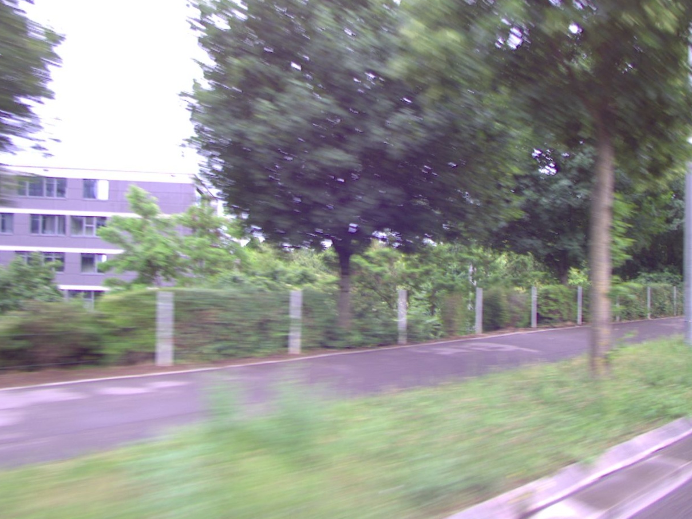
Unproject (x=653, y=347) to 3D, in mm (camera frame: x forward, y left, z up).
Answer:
(10363, -5557, -1531)

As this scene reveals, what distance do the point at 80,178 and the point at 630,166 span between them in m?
56.8

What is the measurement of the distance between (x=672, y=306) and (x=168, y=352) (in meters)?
19.7

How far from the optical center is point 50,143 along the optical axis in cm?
790

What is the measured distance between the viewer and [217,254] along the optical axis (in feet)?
80.8

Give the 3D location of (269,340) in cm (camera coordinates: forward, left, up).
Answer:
(946, 129, -131)

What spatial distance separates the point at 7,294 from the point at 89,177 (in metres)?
35.4

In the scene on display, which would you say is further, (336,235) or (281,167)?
(336,235)

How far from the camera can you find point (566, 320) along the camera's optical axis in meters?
16.2

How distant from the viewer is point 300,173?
11.0 metres

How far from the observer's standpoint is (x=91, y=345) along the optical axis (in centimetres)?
788

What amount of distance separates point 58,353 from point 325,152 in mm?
5200

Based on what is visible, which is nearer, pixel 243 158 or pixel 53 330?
pixel 53 330

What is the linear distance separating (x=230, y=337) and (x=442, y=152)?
4.80 m

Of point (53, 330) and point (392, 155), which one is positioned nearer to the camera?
point (53, 330)

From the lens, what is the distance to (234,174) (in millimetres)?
11753

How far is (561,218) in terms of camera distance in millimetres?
17567

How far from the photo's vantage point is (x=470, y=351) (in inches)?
400

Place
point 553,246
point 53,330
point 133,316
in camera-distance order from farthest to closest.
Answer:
point 553,246 > point 133,316 > point 53,330

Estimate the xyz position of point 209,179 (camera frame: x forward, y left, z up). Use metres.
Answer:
(11.91, 2.87, 1.62)

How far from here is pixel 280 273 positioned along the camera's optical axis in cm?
2543

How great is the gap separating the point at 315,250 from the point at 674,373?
967 centimetres

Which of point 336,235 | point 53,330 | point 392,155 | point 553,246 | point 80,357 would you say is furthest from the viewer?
point 553,246
